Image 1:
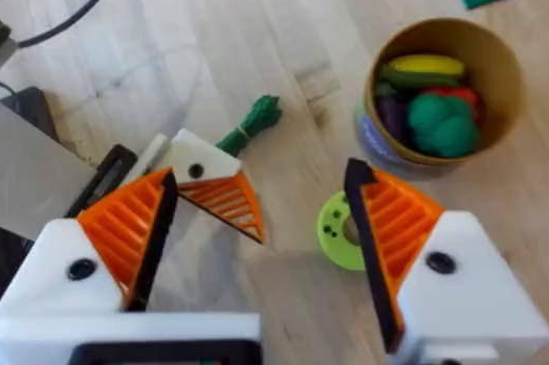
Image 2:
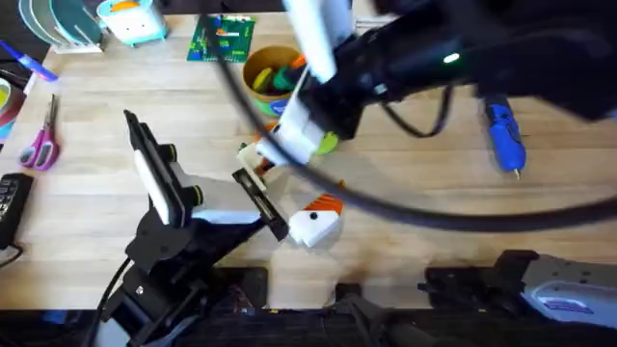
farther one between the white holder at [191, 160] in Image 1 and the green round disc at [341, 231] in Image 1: the green round disc
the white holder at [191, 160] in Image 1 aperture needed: 41 millimeters
